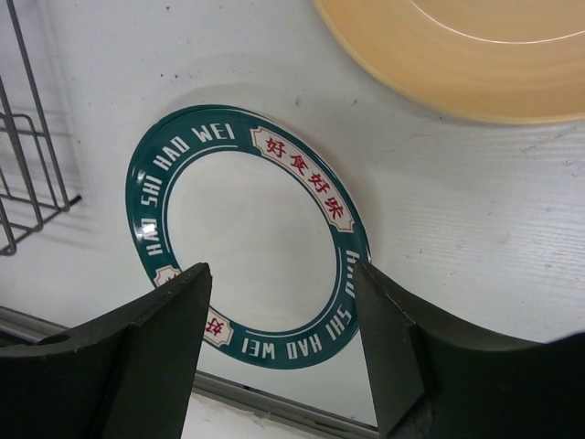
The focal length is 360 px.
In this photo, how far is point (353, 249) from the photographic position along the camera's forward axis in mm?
200

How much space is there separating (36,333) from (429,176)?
19.90 inches

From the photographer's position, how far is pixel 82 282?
0.37 metres

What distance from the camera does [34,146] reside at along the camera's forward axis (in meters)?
0.31

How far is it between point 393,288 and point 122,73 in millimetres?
233

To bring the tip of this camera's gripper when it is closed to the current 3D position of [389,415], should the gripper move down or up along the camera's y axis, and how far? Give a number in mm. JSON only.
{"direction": "down", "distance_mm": 32}

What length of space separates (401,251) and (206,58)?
0.535 ft

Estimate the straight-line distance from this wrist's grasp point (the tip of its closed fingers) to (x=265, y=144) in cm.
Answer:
8.4

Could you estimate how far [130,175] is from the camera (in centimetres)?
24.9

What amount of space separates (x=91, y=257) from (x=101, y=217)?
0.05 m

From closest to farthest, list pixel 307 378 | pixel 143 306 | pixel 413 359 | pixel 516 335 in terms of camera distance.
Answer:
pixel 413 359, pixel 143 306, pixel 516 335, pixel 307 378

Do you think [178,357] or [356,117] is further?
[356,117]

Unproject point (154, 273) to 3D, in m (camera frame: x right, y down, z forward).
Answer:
(-0.109, 0.039, 0.279)

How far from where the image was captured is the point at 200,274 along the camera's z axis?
131mm

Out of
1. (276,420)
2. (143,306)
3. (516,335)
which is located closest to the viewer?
(143,306)

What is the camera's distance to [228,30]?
0.664ft

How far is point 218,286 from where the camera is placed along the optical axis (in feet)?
0.90

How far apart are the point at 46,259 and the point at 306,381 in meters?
0.30

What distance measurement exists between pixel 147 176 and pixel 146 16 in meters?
0.10

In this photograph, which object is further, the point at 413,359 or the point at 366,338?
the point at 366,338

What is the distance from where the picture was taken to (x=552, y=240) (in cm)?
17.7

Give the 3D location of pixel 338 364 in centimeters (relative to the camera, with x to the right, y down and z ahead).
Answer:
(3.3, 10.5, 26.6)

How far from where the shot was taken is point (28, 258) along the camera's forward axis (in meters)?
0.39

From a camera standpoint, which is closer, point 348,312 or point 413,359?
point 413,359

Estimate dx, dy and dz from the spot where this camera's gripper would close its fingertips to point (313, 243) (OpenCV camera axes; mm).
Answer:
(17, -6, 80)

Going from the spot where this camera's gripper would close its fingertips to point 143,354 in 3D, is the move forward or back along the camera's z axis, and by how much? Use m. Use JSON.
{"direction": "back", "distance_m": 0.065}

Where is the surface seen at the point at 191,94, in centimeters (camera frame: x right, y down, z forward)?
(-6.5, -8.1, 22.9)
